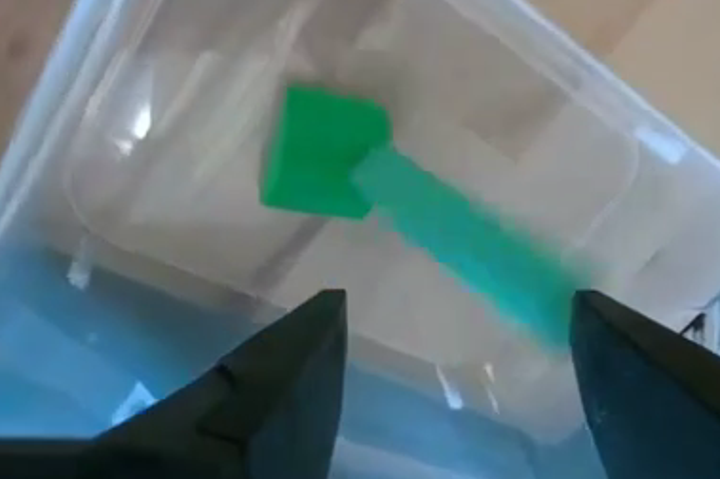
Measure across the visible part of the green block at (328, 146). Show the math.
Physical size ≈ 3.6 cm
Opposite edges: (310, 212), (343, 97)
Size in the image = √((343 - 310)² + (212 - 97)²) = 120 px
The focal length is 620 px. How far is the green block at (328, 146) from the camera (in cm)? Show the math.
Distance = focal length · physical size / size in the image = 620 · 3.6 / 120 = 18.6 cm
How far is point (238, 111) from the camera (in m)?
0.184
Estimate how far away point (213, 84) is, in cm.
17.8
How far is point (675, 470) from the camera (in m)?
0.074
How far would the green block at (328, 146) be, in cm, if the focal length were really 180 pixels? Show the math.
Distance = focal length · physical size / size in the image = 180 · 3.6 / 120 = 5.4 cm
